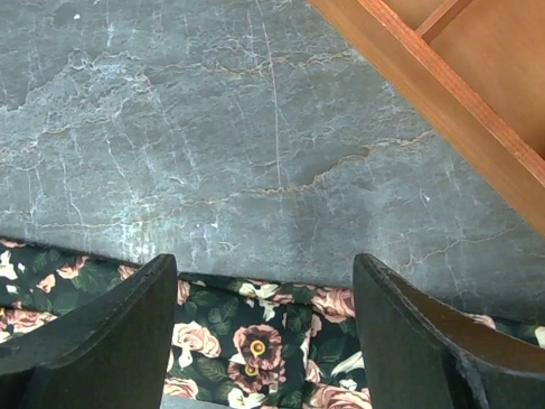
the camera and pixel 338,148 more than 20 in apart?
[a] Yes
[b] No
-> b
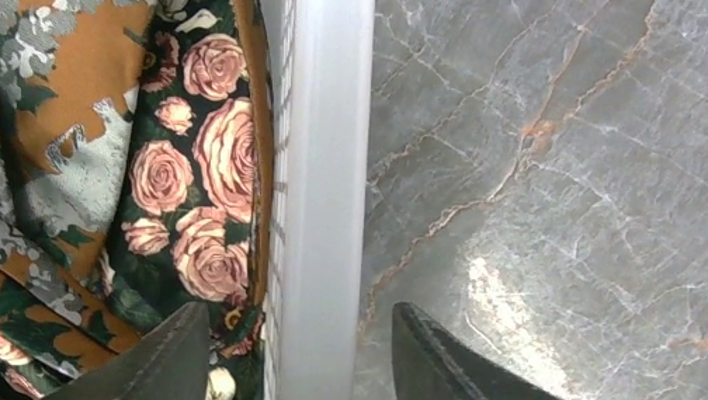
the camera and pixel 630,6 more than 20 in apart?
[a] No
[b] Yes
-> a
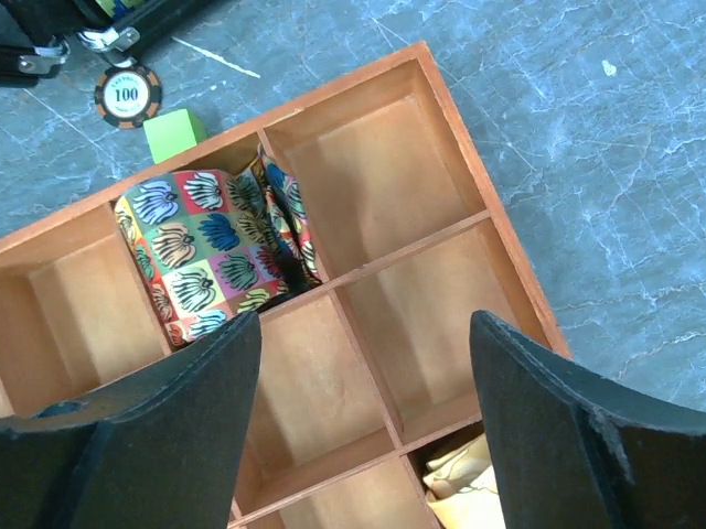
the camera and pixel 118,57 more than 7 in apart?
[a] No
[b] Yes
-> b
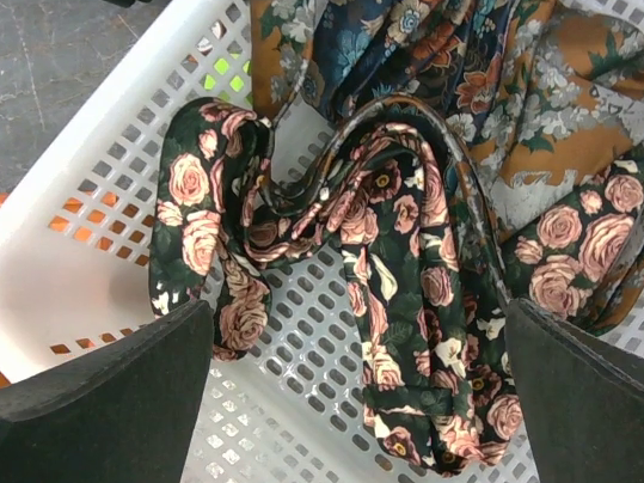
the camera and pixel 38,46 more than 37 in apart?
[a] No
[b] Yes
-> a
